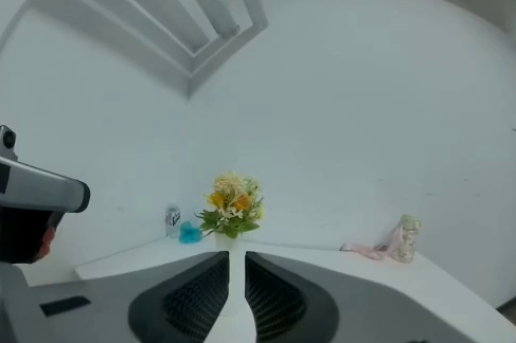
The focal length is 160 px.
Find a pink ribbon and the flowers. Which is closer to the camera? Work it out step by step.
Pink ribbon: at (366, 251), depth ≈ 54.9 cm
Flowers: at (232, 206), depth ≈ 28.3 cm
Compare the depths: 28.3 < 54.9
Answer: flowers
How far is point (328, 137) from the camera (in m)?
0.645
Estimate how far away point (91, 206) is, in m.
0.447
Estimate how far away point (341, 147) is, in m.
0.624
